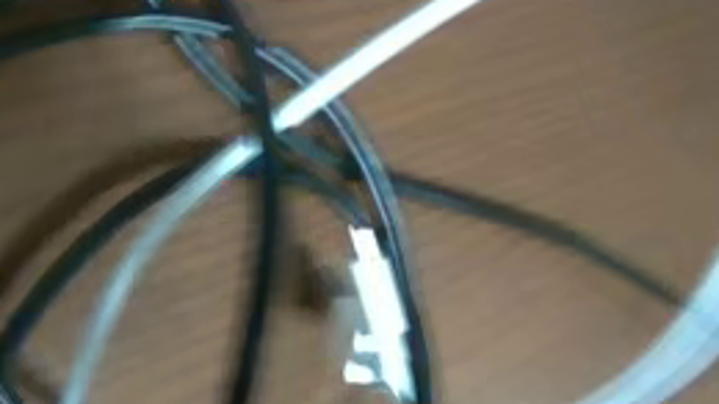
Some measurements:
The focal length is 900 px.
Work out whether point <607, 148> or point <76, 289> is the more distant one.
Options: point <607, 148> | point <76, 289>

point <607, 148>

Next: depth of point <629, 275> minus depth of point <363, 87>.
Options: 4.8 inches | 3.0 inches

3.0 inches

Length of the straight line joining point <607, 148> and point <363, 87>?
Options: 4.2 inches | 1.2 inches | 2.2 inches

4.2 inches

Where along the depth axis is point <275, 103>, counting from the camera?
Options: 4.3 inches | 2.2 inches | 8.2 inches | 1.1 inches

8.2 inches

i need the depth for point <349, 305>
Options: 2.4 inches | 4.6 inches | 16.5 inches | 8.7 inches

8.7 inches

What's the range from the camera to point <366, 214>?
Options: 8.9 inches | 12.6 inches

8.9 inches

